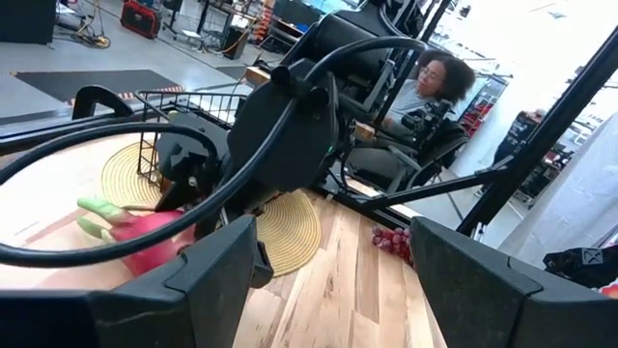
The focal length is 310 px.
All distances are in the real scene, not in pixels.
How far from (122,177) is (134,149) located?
0.303 feet

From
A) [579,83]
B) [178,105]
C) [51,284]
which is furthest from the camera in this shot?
[178,105]

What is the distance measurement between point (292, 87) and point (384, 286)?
413 mm

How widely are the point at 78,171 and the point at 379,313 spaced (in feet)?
1.544

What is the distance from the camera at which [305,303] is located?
0.410 m

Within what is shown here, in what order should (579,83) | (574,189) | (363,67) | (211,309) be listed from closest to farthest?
(211,309) < (363,67) < (579,83) < (574,189)

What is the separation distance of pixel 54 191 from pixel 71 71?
2.929 m

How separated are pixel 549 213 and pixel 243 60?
4909 mm

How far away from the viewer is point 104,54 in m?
3.236

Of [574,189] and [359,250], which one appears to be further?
[574,189]

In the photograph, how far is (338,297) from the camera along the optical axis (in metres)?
0.446

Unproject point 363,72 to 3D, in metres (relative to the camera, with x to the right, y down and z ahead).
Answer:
(0.043, -0.086, 0.257)

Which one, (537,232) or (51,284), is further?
(537,232)

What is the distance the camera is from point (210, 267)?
0.068m

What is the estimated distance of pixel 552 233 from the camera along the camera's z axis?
7.727 ft

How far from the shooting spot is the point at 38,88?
7.107 ft

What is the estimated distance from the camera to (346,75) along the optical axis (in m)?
0.257

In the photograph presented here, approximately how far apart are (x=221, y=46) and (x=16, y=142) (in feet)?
17.712

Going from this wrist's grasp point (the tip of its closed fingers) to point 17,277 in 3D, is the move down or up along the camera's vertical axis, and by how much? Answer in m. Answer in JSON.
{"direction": "down", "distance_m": 0.073}

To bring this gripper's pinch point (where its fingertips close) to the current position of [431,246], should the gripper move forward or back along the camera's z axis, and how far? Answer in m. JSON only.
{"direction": "back", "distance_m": 0.018}

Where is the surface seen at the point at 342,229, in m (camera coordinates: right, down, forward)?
(0.061, 0.103, 0.613)

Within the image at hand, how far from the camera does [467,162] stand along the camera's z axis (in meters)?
4.435

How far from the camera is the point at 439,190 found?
66.4 cm

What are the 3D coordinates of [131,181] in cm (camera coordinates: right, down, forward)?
(-26.4, 0.7, 45.8)

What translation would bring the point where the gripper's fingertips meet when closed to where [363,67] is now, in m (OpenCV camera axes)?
(0.033, -0.109, 0.147)

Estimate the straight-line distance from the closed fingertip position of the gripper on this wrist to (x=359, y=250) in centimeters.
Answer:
48.7

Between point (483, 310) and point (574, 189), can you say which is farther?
point (574, 189)
